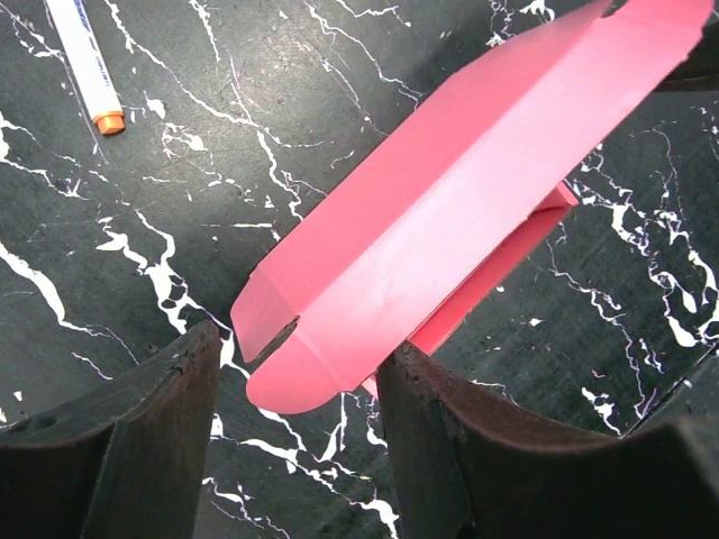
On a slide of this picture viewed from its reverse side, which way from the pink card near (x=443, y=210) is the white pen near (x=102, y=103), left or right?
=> right
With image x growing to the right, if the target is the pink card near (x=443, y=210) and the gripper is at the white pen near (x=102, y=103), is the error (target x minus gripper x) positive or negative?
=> positive
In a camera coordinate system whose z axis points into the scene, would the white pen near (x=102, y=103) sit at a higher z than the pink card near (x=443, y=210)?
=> yes
